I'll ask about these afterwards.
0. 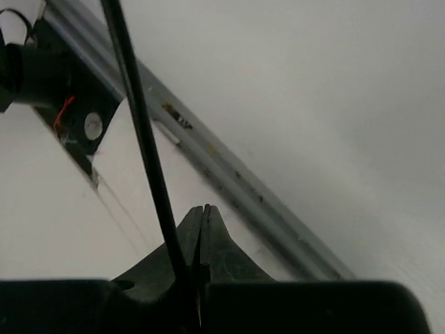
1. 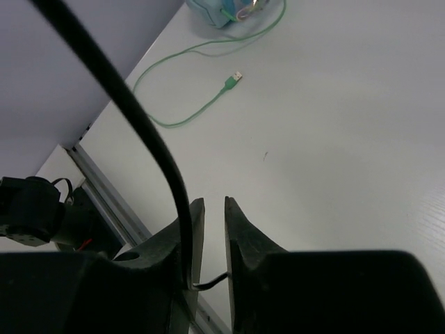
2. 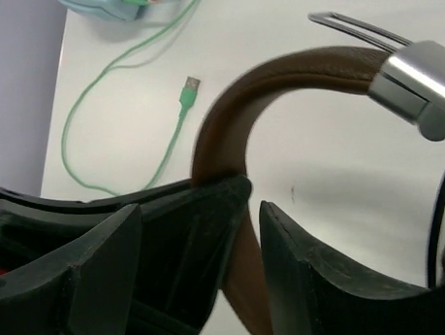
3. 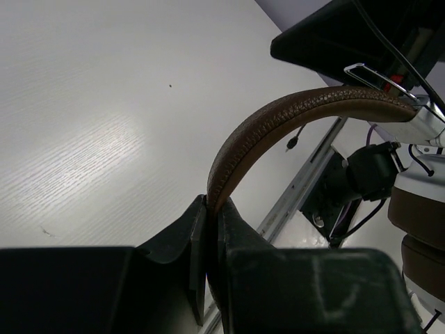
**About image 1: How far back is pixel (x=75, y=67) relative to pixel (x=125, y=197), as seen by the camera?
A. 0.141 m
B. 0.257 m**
A. 0.141 m

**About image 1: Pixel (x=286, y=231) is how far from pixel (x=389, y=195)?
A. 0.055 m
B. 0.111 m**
B. 0.111 m

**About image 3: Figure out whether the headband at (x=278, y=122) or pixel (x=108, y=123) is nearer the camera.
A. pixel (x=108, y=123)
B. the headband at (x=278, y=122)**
B. the headband at (x=278, y=122)

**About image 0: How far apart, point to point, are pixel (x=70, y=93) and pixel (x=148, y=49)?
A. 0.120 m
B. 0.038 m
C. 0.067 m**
A. 0.120 m

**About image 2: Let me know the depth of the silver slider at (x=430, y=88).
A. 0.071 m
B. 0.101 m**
B. 0.101 m

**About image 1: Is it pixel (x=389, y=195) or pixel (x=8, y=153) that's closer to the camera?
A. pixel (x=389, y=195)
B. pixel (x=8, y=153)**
A. pixel (x=389, y=195)

